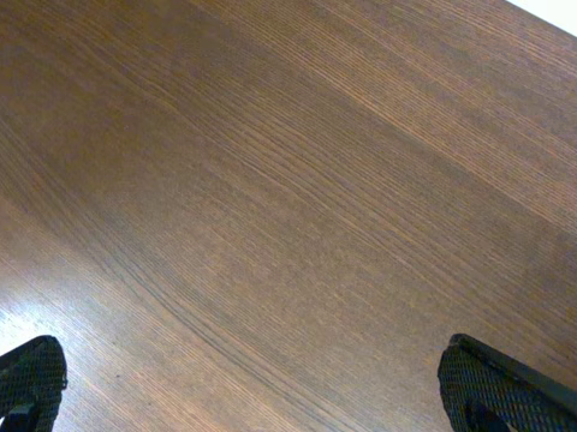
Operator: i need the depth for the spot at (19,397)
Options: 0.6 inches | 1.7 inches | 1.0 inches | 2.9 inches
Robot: 2.9 inches
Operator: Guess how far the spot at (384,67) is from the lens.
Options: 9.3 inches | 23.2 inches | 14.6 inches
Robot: 14.6 inches
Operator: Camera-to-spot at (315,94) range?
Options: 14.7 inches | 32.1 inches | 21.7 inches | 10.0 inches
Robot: 14.7 inches
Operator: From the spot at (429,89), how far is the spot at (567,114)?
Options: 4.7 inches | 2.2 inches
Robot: 4.7 inches
